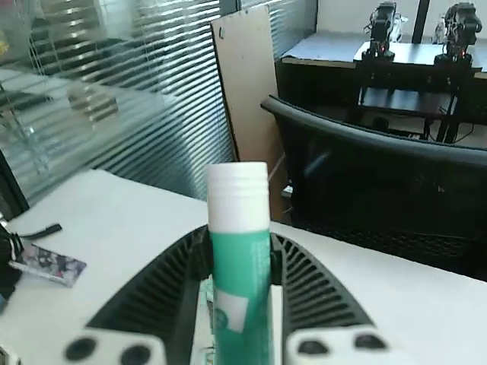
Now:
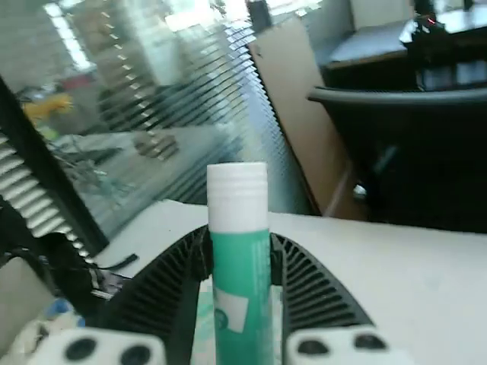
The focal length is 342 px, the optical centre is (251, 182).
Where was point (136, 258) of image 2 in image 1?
[60, 229]
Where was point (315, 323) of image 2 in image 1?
on the gripper
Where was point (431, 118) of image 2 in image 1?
[363, 153]
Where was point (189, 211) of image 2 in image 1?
[122, 184]
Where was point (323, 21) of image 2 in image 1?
[286, 13]
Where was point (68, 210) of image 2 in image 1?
out of view
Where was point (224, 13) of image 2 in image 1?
out of view
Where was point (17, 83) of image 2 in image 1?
out of view
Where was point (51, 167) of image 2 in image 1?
out of view
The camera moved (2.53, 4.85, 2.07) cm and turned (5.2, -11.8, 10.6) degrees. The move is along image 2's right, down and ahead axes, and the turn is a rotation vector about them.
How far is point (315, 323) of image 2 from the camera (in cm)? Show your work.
Same point in image 1: it moves with the camera, so can't triangulate
Estimated depth ≈ 8.3 cm
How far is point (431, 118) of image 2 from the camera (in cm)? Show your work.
Same point in image 1: (363, 153)
Lens distortion: small
Corrected for the turn = (363, 153) rotated by (-5.2, 11.8, -10.6) degrees = (441, 154)
Disparity in y = 154 - 118 = 36 px
Pixels from centre = 154 - 182 = -28 px
Depth = (focal length * move down - pixels from centre * move ahead) / disparity = (342 * 4.85 - (-28) * 2.07) / 36 = (1658.7 - (-57.96)) / 36 = 1716.66 / 36 = 47.7 cm
